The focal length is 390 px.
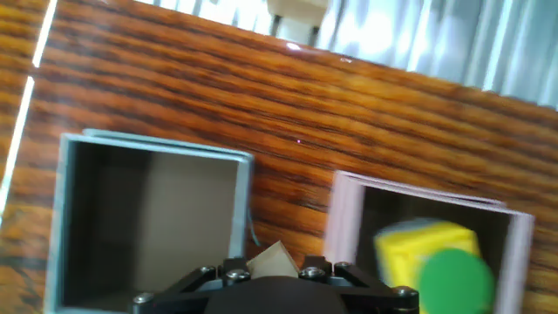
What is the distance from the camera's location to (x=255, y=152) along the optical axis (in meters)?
0.392

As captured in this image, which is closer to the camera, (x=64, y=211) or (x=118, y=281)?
(x=64, y=211)

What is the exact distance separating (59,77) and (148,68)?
0.285 ft

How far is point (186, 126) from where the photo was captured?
390 millimetres

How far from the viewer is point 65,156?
30.7 centimetres

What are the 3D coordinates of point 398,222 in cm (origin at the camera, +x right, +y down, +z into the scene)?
(11.3, 6.8, 38.4)

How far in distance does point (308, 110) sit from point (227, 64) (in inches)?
3.63

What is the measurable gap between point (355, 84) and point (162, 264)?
0.850ft

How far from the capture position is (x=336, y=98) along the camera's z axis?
0.392m

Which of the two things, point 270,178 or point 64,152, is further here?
point 270,178

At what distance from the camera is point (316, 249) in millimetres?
393

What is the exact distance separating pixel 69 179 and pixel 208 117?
0.443 ft

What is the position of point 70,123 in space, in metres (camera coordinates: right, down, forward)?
(-0.207, -0.029, 0.388)

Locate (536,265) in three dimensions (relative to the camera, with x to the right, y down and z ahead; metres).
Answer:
(0.256, 0.113, 0.397)

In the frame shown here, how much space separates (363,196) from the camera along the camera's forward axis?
15.16 inches

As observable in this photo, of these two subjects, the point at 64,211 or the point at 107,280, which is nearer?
the point at 64,211

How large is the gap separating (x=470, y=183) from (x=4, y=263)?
469mm

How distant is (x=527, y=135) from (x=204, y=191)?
1.071 feet

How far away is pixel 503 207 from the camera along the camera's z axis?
1.296ft

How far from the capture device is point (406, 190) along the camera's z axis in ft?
1.095

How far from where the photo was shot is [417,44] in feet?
1.297
